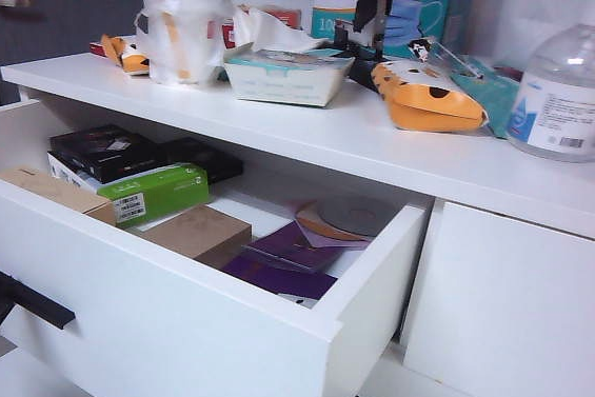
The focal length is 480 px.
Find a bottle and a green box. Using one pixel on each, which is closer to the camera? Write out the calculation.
Bottle: pixel (557, 95), depth ~ 39.6 cm
Green box: pixel (158, 193), depth ~ 58.7 cm
Comparison: 39.6 < 58.7
Closer to the camera: bottle
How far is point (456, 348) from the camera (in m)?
0.445
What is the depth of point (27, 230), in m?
0.383
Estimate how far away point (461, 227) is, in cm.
39.2
